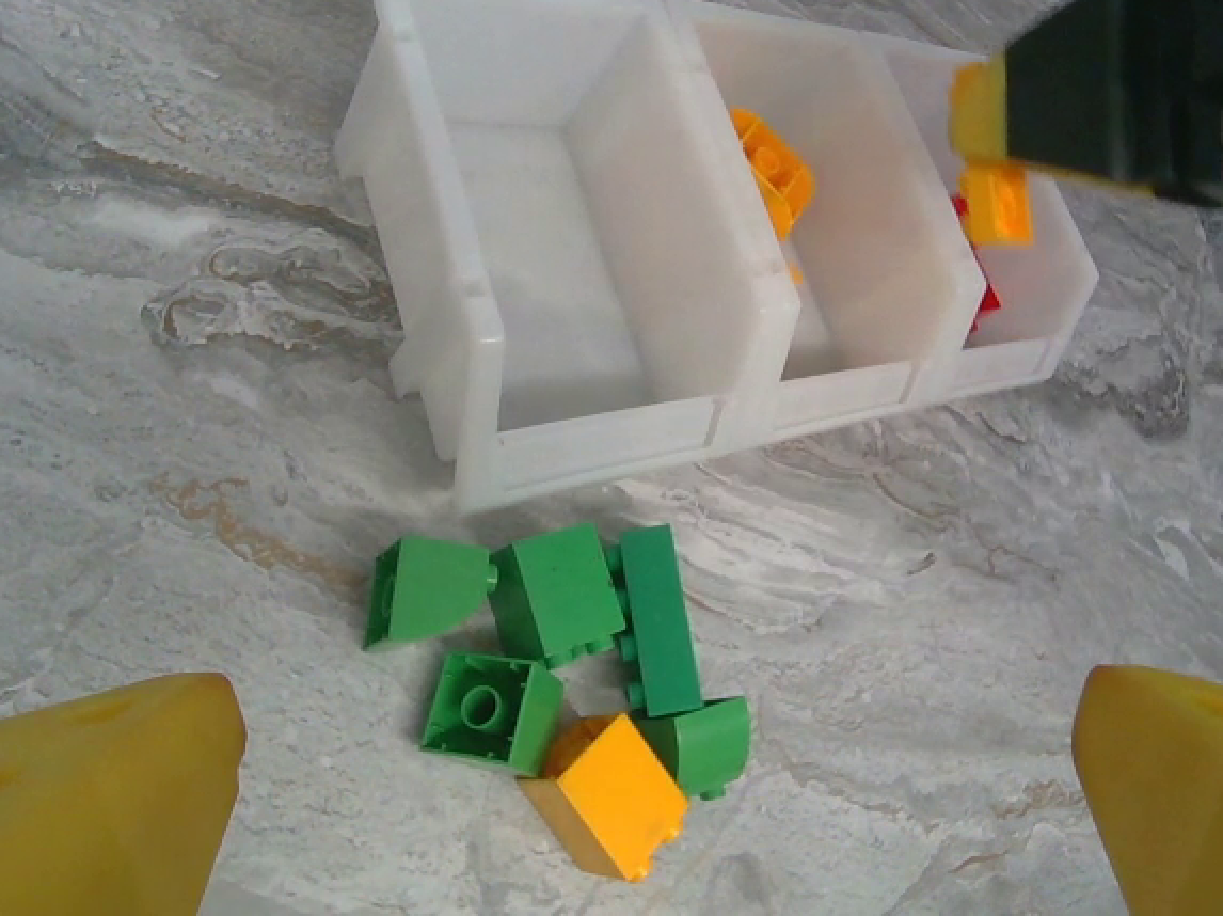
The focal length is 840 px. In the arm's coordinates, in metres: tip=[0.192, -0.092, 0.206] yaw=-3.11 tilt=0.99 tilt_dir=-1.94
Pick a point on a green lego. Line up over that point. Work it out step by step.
Green lego: pixel (496, 703)
Where the gripper would land: (316, 764)
Gap right in the picture ≈ 0.049 m
Gap up in the picture ≈ 0.018 m
Picture right, in the arm's axes = (cos(yaw), sin(yaw)) = (cos(-3.11), sin(-3.11)) = (-1.000, -0.032)
Picture up, in the arm's axes = (-sin(yaw), cos(yaw)) = (0.032, -1.000)
Move = gap right * picture right + gap up * picture up = 0.049 * (-1.000, -0.032) + 0.018 * (0.032, -1.000) = (-0.048, -0.020) m
Goal = tip + move = (0.192, -0.092) + (-0.048, -0.020) = (0.144, -0.112) m
Distance to move = sqrt((-0.048)^2 + (-0.020)^2) = 0.052 m
Already lined up (within 0.02 m)? 0.052 >= 0.02, so no
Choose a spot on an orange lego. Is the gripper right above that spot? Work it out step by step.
Orange lego: pixel (605, 797)
Where the gripper would land: (316, 764)
Gap right in the picture ≈ 0.082 m
Gap up in the picture ≈ -0.009 m
Picture right, in the arm's axes = (cos(yaw), sin(yaw)) = (cos(-3.11), sin(-3.11)) = (-1.000, -0.032)
Picture up, in the arm's axes = (-sin(yaw), cos(yaw)) = (0.032, -1.000)
Move = gap right * picture right + gap up * picture up = 0.082 * (-1.000, -0.032) + (-0.009) * (0.032, -1.000) = (-0.082, 0.006) m
Goal = tip + move = (0.192, -0.092) + (-0.082, 0.006) = (0.110, -0.086) m
Distance to move = sqrt((-0.082)^2 + 0.006^2) = 0.082 m
Lined up (within 0.02 m)? 0.082 >= 0.02, so no
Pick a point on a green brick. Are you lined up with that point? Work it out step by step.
Green brick: pixel (434, 583)
Where the gripper would land: (316, 764)
Gap right in the picture ≈ 0.021 m
Gap up in the picture ≈ 0.051 m
Picture right, in the arm's axes = (cos(yaw), sin(yaw)) = (cos(-3.11), sin(-3.11)) = (-1.000, -0.032)
Picture up, in the arm's axes = (-sin(yaw), cos(yaw)) = (0.032, -1.000)
Move = gap right * picture right + gap up * picture up = 0.021 * (-1.000, -0.032) + 0.051 * (0.032, -1.000) = (-0.019, -0.052) m
Goal = tip + move = (0.192, -0.092) + (-0.019, -0.052) = (0.173, -0.144) m
Distance to move = sqrt((-0.019)^2 + (-0.052)^2) = 0.055 m
Lined up (within 0.02 m)? 0.055 >= 0.02, so no
